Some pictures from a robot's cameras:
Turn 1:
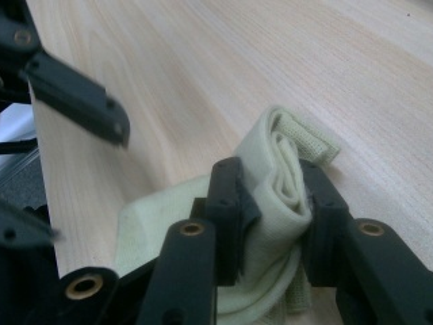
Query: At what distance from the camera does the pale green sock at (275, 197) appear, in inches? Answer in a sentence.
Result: In camera coordinates, the pale green sock at (275, 197) has a depth of 3.0 in.
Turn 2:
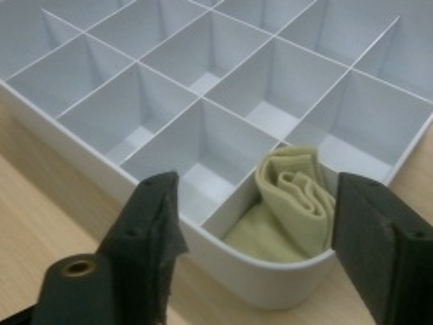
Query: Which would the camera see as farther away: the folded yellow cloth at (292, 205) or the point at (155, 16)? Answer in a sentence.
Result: As for the folded yellow cloth at (292, 205) and the point at (155, 16), the farther away is the point at (155, 16).
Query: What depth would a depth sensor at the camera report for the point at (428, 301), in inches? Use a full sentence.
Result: The camera's distance to the point at (428, 301) comes out to 2.7 in.
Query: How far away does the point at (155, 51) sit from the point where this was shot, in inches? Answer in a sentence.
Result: From the lens, the point at (155, 51) is about 11.2 in away.
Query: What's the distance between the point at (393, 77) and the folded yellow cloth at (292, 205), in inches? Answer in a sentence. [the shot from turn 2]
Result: The direct distance between the point at (393, 77) and the folded yellow cloth at (292, 205) works out to 7.0 in.
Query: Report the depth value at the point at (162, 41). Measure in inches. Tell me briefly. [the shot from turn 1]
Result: The point at (162, 41) sits 7.8 in from the camera.
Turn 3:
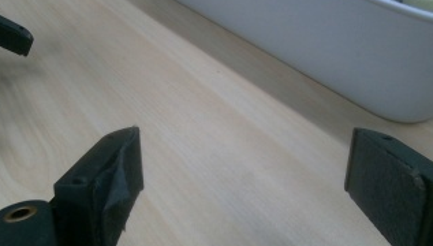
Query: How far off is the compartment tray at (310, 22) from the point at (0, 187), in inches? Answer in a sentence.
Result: The segment joining the point at (0, 187) and the compartment tray at (310, 22) has a length of 8.7 in.
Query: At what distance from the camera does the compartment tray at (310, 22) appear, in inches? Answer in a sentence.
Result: The compartment tray at (310, 22) has a depth from the camera of 6.8 in.
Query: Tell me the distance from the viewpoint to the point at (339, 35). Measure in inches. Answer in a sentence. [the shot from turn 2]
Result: The point at (339, 35) lies at roughly 12.2 in from the camera.
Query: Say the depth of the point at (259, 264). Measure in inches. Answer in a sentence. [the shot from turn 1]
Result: In camera coordinates, the point at (259, 264) has a depth of 3.2 in.
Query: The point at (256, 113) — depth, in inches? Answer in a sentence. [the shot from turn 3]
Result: The point at (256, 113) has a depth from the camera of 8.0 in.
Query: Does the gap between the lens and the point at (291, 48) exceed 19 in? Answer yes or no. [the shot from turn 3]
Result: no
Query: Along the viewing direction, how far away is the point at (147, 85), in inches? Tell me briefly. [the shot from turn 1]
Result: The camera depth at the point at (147, 85) is 7.3 in.
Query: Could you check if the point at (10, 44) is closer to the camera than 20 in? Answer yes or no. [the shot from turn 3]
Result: yes
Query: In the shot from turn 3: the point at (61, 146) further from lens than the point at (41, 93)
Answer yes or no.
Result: no
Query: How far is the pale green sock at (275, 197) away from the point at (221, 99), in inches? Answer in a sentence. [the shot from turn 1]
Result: The distance of the pale green sock at (275, 197) from the point at (221, 99) is about 3.6 in.
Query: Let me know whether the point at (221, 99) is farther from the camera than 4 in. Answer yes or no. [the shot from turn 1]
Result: yes
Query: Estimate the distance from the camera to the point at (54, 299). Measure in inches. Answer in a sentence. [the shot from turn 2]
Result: The camera sees the point at (54, 299) at a depth of 2.4 in.
